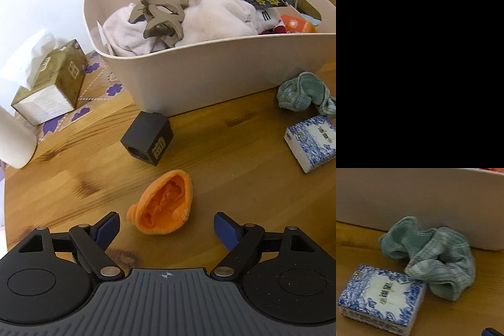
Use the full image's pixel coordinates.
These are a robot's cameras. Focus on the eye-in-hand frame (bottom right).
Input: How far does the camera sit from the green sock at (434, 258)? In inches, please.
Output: 7.2 in.
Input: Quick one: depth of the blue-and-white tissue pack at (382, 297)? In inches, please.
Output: 6.8 in.
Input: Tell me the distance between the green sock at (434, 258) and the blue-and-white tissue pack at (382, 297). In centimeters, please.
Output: 5.2 cm.
